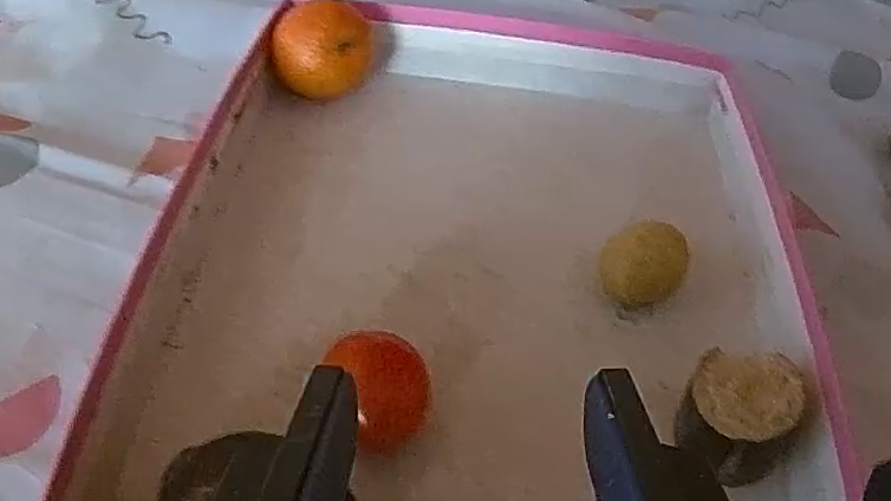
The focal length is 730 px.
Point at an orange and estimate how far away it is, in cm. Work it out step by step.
Location: (324, 49)
Edges: (272, 28), (374, 69)
Apparent size = √((374 - 272)² + (69 - 28)²) = 110 px
Real size ≈ 4.2 cm
Depth = focal length · real size / apparent size = 730 · 4.2 / 110 = 27.9 cm
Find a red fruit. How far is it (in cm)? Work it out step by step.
Location: (389, 388)
Edges: (360, 331), (408, 443)
Apparent size = √((408 - 360)² + (443 - 331)²) = 122 px
Real size ≈ 3.1 cm
Depth = focal length · real size / apparent size = 730 · 3.1 / 122 = 18.5 cm
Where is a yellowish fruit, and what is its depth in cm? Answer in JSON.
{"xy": [644, 267], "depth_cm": 21.4}
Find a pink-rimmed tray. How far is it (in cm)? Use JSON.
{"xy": [768, 197], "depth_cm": 23.3}
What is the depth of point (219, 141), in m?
0.230
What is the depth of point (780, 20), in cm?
39.1
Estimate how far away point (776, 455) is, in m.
0.175
